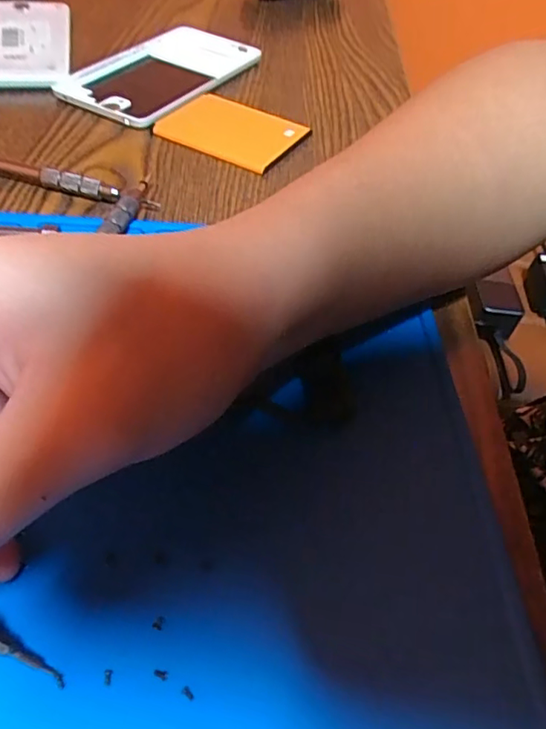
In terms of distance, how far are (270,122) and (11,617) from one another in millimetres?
326

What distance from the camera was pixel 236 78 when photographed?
416 mm

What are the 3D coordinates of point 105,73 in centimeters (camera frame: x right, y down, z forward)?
(-11.8, -20.4, 39.4)

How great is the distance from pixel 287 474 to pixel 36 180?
21.5 centimetres

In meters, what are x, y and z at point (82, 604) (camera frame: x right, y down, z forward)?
(-0.055, 0.069, 0.153)

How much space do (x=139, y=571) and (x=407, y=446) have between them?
0.106m

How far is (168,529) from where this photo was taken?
0.172 metres

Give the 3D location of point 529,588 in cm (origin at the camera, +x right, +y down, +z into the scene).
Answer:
(8.2, 7.2, 17.1)

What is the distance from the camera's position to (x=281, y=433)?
203mm

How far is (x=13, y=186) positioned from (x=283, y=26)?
33.5 cm

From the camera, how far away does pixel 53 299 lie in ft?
0.409

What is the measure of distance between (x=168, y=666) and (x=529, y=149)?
237mm

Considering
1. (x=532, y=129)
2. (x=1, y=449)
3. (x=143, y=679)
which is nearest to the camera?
(x=1, y=449)

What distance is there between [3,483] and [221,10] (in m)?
0.544

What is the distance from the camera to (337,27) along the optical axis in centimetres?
50.8

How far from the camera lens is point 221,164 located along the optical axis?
33.1cm

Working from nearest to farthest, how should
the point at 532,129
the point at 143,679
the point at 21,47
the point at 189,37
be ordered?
the point at 143,679 < the point at 532,129 < the point at 21,47 < the point at 189,37

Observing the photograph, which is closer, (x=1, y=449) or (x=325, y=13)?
(x=1, y=449)

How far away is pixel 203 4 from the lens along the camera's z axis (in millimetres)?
533

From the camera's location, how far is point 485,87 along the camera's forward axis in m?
0.249

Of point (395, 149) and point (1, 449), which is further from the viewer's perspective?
point (395, 149)

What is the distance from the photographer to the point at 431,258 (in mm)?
215

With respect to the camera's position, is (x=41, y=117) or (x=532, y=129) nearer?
(x=532, y=129)
